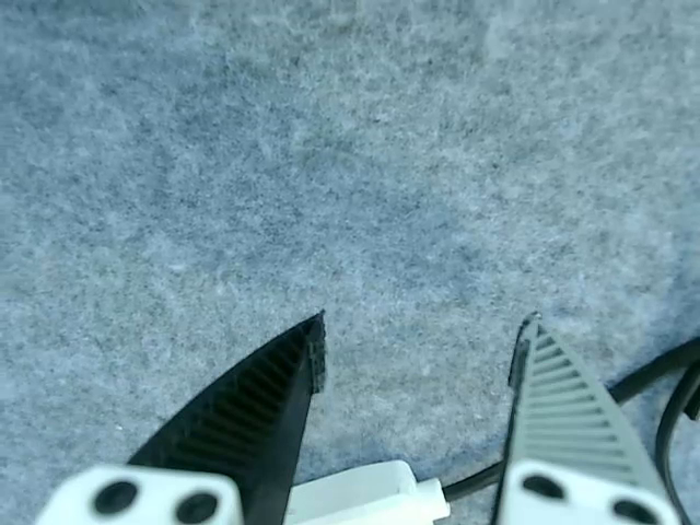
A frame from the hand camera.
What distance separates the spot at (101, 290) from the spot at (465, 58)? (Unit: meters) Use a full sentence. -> The real-world distance between the spot at (101, 290) and the spot at (465, 58) is approximately 0.117 meters.
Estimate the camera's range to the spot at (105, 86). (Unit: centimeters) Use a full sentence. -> The range from the camera to the spot at (105, 86) is 12.5 centimeters.
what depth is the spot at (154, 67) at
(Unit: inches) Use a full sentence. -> From the lens, the spot at (154, 67) is about 4.8 inches away.
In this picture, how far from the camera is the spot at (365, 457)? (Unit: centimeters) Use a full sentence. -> The range from the camera to the spot at (365, 457) is 15.6 centimeters.
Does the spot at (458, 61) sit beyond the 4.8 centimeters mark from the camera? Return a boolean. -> True
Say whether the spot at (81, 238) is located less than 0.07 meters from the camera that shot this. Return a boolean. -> False
